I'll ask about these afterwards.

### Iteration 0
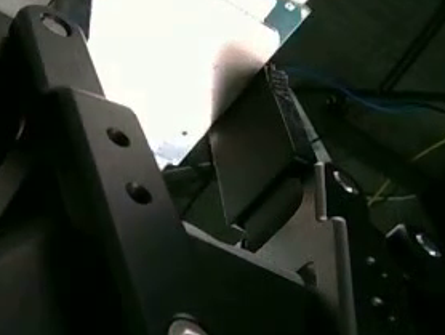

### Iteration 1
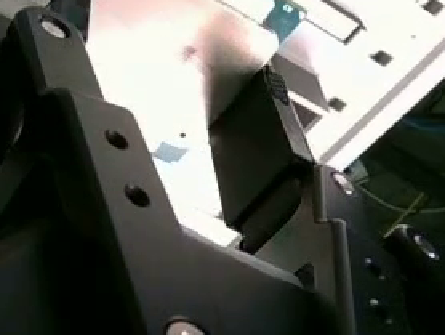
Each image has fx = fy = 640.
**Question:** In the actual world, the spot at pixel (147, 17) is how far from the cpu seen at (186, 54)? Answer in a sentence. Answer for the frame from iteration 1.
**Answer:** It's about 1.3 cm.

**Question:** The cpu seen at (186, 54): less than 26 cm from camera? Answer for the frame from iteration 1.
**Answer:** yes


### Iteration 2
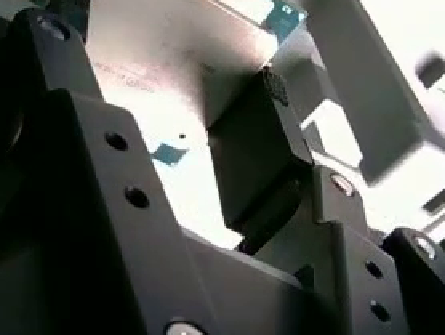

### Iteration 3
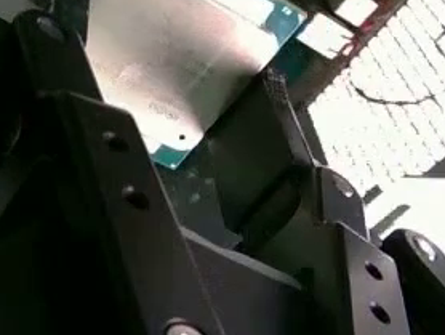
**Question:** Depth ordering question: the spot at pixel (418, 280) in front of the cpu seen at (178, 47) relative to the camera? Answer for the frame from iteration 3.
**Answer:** yes

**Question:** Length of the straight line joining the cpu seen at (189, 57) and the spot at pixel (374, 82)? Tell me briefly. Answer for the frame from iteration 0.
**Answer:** 128.1 cm or so.

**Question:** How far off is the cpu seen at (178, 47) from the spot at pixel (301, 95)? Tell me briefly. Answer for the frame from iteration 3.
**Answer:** Straight line: 20.3 cm.

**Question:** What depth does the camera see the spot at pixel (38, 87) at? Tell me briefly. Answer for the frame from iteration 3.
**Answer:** Depth: 9.5 cm.

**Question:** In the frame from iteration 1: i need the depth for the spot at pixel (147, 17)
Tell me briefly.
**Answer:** 14.1 cm from the camera.

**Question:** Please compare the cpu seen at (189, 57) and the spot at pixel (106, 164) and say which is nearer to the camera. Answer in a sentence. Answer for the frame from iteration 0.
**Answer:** That's the spot at pixel (106, 164).

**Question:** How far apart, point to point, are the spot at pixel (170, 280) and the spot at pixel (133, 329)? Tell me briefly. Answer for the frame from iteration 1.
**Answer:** 1.0 cm

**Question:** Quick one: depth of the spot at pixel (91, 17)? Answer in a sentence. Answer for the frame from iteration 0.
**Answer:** I'd estimate 13.8 cm.

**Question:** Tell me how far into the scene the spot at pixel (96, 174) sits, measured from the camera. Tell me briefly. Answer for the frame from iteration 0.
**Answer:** About 8.1 cm.

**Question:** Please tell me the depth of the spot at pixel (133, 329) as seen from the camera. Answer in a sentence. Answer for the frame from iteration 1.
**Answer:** The depth is 6.6 cm.

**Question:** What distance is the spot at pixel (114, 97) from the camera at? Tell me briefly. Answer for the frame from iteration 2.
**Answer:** Estimated at 15.2 cm.

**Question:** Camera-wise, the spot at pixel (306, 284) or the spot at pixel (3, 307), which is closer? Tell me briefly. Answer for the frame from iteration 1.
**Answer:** The spot at pixel (3, 307).

